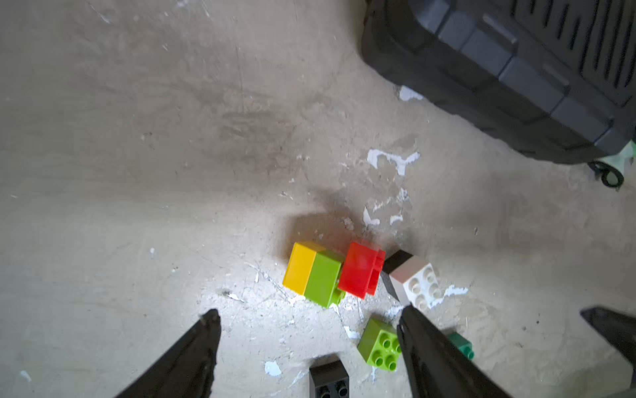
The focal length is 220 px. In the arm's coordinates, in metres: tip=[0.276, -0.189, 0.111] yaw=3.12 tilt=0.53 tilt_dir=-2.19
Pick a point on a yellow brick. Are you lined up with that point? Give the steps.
Yellow brick: at (305, 249)
Where the gripper would land: (279, 253)
Offset right in the image ≈ 0.016 m
Offset up in the image ≈ 0.010 m
Image right, in the arm's axes = (cos(yaw), sin(yaw)) = (cos(3.12), sin(3.12)) = (-1.000, 0.022)
Image up, in the arm's axes = (-sin(yaw), cos(yaw)) = (-0.022, -1.000)
Move = offset right × image right + offset up × image up = 0.016 × (-1.000, 0.022) + 0.010 × (-0.022, -1.000) = (-0.016, -0.010) m
Target = tip + move = (0.276, -0.189) + (-0.016, -0.010) = (0.260, -0.199) m
Length of the move = √((-0.016)² + (-0.010)²) = 0.019 m
Lined up (within 0.02 m)? 0.019 < 0.02, so yes
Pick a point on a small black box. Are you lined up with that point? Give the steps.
Small black box: at (328, 376)
Where the gripper would land: (279, 253)
Offset right in the image ≈ 0.040 m
Offset up in the image ≈ -0.103 m
Image right, in the arm's axes = (cos(yaw), sin(yaw)) = (cos(3.12), sin(3.12)) = (-1.000, 0.022)
Image up, in the arm's axes = (-sin(yaw), cos(yaw)) = (-0.022, -1.000)
Move = offset right × image right + offset up × image up = 0.040 × (-1.000, 0.022) + (-0.103) × (-0.022, -1.000) = (-0.038, 0.104) m
Target = tip + move = (0.276, -0.189) + (-0.038, 0.104) = (0.238, -0.085) m
Length of the move = √((-0.038)² + 0.104²) = 0.111 m
Lined up (within 0.02 m)? 0.111 ≥ 0.02, so no
